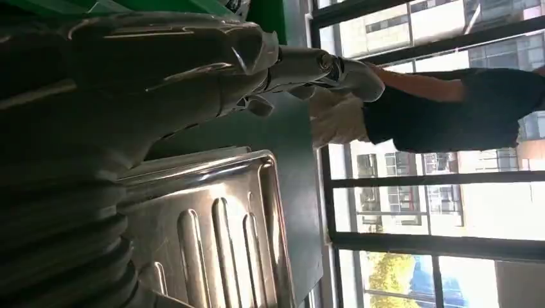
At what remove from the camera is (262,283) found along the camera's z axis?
33.9 centimetres

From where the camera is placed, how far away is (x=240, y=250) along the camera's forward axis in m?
0.313

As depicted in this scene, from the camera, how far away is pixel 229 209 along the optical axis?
0.301 metres

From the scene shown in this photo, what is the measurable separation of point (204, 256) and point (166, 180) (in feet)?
0.297

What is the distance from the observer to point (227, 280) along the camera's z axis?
0.964ft

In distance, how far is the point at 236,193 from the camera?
0.313 meters

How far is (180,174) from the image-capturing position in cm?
24.0

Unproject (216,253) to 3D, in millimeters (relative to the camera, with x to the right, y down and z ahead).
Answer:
(-62, 101, 282)

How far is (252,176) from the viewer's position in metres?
0.332

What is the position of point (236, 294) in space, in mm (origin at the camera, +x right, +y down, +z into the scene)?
(-44, 155, 304)

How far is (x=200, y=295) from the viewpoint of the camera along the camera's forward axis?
258mm

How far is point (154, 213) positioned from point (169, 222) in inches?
0.76

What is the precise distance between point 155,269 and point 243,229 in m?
0.124

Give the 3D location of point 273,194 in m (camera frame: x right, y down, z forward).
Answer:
(-0.004, 0.049, 0.352)

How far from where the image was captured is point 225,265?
0.292m
